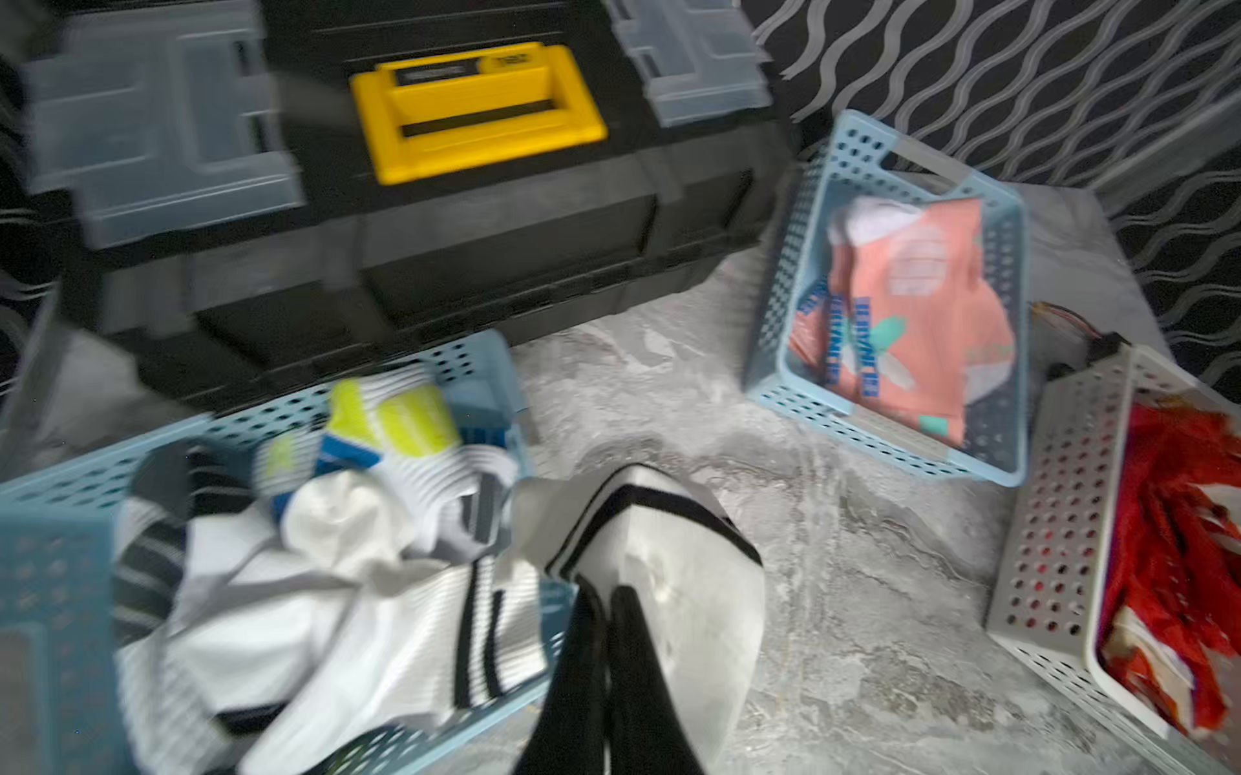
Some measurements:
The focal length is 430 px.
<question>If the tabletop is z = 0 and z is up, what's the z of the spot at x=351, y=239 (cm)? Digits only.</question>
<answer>17.5</answer>
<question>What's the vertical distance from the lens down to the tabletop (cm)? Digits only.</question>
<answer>36.5</answer>
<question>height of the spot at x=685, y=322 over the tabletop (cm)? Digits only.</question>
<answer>0.0</answer>
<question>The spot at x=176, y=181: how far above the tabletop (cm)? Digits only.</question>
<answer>18.0</answer>
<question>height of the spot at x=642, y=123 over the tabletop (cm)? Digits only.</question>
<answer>18.0</answer>
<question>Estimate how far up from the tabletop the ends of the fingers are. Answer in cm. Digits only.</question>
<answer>25.9</answer>
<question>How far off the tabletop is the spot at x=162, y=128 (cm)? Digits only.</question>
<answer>18.1</answer>
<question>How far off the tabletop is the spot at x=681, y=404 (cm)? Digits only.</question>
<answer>0.0</answer>
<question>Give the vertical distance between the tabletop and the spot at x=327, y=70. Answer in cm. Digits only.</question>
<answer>17.8</answer>
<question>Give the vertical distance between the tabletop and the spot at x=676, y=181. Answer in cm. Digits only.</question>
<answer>17.0</answer>
